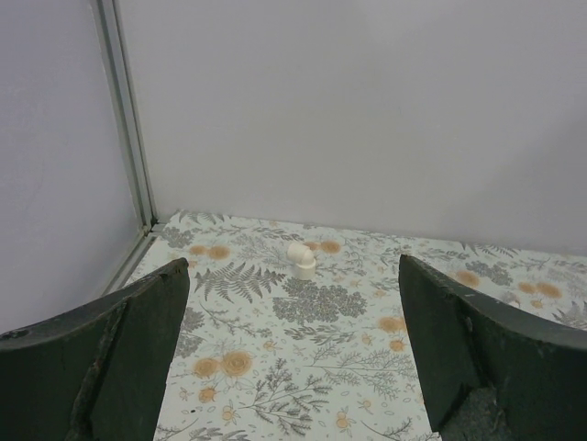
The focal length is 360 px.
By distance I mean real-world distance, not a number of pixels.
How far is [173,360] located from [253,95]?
442 millimetres

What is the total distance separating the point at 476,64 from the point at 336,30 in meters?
0.231

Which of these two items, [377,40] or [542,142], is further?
[542,142]

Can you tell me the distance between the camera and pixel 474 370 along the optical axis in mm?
86

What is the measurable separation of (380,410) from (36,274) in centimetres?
48.8

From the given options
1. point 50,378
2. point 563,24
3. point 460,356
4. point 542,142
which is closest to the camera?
point 50,378

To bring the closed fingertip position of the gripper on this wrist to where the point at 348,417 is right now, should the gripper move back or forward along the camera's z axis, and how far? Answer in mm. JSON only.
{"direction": "forward", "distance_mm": 287}

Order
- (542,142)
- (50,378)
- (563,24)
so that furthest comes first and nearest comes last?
(542,142) > (563,24) > (50,378)

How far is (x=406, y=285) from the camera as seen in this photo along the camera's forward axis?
0.456ft

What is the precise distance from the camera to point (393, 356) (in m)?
0.511

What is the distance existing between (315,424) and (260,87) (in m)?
0.518

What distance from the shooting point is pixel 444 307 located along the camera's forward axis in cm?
10.4

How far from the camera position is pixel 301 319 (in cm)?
55.6

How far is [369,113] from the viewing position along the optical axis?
0.628 metres

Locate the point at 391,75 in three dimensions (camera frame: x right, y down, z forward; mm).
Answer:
(152, -240, 591)

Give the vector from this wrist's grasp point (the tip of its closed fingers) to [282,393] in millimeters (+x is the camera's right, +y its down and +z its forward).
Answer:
(-18, 199, 306)

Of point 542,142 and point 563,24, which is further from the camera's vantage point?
point 542,142

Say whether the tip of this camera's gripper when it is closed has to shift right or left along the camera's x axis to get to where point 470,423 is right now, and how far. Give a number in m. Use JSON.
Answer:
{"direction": "right", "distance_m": 0.045}

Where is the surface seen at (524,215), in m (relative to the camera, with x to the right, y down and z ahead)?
(0.451, -0.012, 0.714)

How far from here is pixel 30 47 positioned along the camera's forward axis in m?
0.434

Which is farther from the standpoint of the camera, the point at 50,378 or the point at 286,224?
the point at 286,224

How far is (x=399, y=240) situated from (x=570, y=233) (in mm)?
348

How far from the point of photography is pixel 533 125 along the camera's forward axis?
0.616m

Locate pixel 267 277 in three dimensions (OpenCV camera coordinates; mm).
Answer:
(-55, 98, 625)

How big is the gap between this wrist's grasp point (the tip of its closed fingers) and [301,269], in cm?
47.2

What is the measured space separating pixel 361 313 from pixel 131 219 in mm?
494

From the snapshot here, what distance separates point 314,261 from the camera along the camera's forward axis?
623mm
